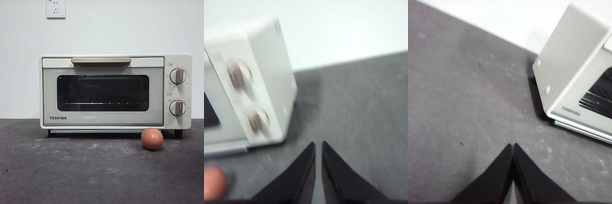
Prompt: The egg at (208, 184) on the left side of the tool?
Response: Yes

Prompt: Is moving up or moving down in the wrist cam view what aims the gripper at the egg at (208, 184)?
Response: Down

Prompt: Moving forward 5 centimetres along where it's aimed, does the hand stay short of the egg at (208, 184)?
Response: Yes

